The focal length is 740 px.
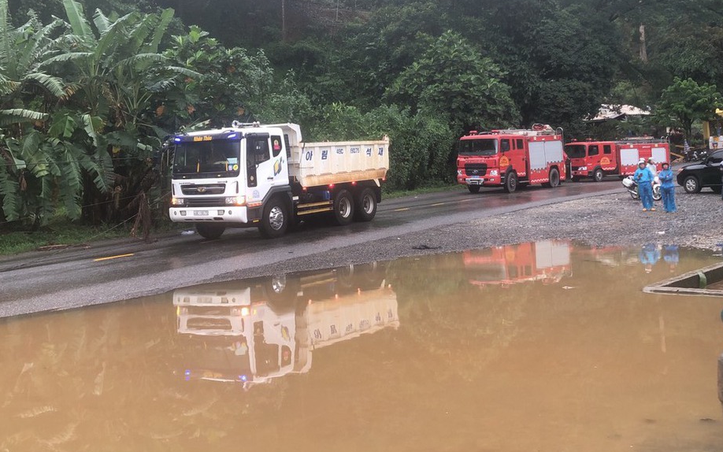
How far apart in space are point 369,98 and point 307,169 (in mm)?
22811

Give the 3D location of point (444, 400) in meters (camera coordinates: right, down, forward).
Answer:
(0.68, 1.44, 6.10)

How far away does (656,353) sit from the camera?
717cm

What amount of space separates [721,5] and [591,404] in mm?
55334

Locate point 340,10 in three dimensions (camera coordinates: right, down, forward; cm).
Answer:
(-174, -1786, 6184)

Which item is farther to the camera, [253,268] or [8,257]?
[8,257]

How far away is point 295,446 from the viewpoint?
523 centimetres

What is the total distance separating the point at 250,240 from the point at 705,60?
45079mm

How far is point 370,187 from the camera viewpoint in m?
20.8

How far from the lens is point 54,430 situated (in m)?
5.81

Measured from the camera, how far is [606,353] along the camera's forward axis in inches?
284

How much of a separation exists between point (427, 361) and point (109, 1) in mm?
30318

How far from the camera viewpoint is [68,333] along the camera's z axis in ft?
28.8

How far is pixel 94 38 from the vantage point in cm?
1852

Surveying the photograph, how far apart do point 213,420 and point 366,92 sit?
120ft

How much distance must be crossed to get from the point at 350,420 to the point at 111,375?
9.08 ft

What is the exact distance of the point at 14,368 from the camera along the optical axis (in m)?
7.47

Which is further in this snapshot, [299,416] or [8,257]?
[8,257]

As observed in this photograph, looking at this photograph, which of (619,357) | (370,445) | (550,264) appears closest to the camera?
(370,445)

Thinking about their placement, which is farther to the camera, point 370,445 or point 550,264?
point 550,264

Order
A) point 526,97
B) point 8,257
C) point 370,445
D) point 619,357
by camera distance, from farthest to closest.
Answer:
1. point 526,97
2. point 8,257
3. point 619,357
4. point 370,445

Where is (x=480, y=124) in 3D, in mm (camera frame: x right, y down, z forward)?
(5680, -4817, 35580)

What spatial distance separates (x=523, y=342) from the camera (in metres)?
7.75
